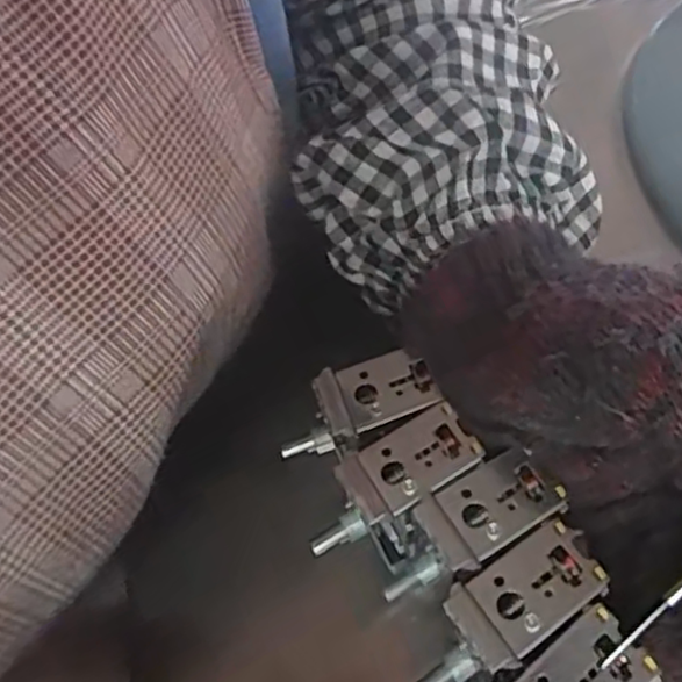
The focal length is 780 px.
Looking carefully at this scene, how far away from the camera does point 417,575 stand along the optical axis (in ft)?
0.703

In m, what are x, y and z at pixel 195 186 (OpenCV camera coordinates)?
(-0.035, -0.040, 0.203)

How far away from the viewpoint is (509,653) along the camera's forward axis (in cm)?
18.5

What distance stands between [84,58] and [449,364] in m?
0.121

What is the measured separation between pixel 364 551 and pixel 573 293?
0.157m

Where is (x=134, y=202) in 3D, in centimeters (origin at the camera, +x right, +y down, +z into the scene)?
(-4.7, -3.3, 18.9)

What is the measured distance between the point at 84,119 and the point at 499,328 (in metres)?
0.108

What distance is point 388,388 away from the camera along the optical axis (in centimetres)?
23.4

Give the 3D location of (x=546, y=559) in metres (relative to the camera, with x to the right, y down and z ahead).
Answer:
(0.054, 0.056, 0.198)

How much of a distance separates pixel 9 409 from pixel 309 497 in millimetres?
151

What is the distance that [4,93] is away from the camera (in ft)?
0.562

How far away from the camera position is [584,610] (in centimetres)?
18.9

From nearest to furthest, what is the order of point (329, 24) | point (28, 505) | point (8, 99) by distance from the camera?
point (8, 99), point (28, 505), point (329, 24)

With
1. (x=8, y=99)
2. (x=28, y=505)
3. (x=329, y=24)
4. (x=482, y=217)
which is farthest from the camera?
(x=329, y=24)

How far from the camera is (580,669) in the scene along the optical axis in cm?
18.2

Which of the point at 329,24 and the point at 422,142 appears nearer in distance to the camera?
the point at 422,142

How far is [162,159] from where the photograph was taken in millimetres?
195

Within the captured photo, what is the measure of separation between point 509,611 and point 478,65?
0.560ft

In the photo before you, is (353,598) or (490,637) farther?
(353,598)

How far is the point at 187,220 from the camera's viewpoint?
0.201 metres

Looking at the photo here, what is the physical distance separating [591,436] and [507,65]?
141 mm

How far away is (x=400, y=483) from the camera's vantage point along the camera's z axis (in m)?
0.216

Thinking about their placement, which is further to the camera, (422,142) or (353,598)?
(353,598)
